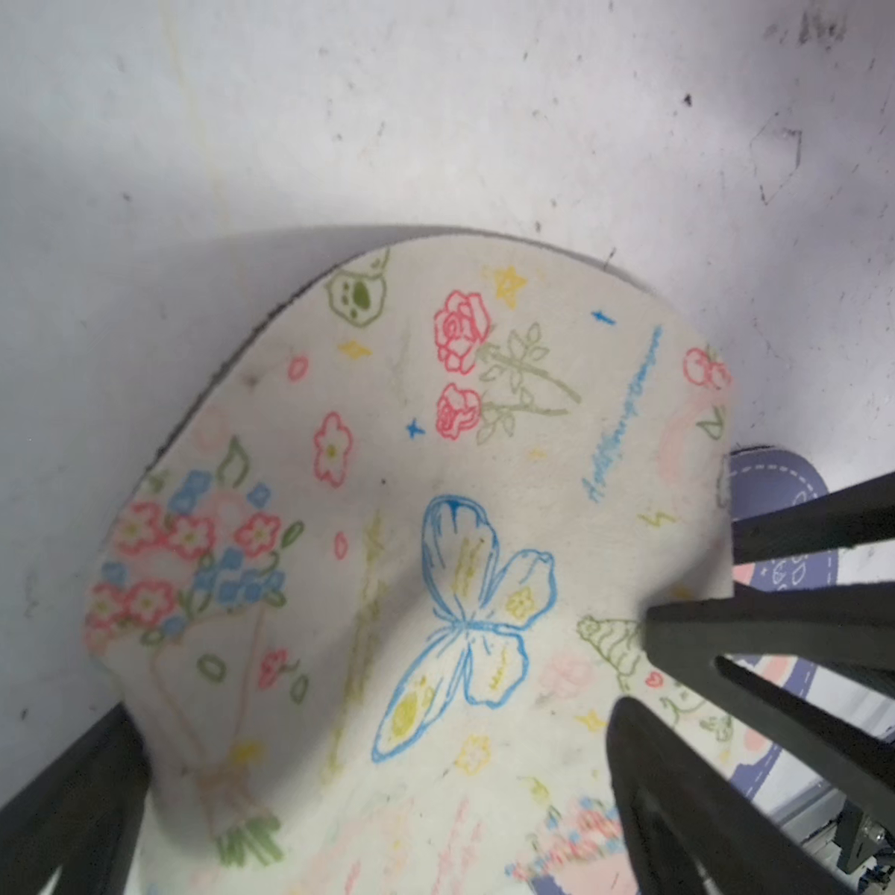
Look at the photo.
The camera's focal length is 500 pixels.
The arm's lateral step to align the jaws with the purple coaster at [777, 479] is 0.135 metres to the right.
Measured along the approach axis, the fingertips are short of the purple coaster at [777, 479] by 0.087 metres.
